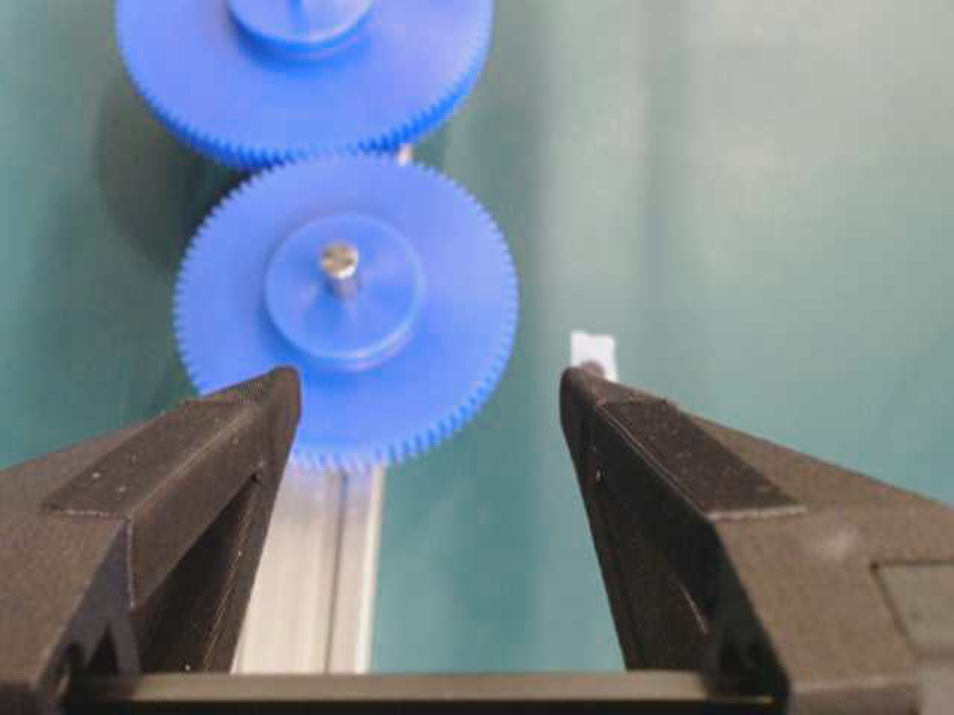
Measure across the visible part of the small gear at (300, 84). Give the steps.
Real size ≈ 13.3 cm
Edge pixels: (134, 84), (474, 84)
Size in pixels = 474 − 134 = 340 px
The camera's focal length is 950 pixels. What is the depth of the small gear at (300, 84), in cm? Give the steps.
Distance = focal length × real size / size in pixels = 950 × 13.3 / 340 = 37.2 cm
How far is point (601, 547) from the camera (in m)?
0.145
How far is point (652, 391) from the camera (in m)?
0.363
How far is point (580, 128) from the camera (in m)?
0.418
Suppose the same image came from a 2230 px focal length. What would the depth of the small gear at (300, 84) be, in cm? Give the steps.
Distance = focal length × real size / size in pixels = 2230 × 13.3 / 340 = 87.2 cm
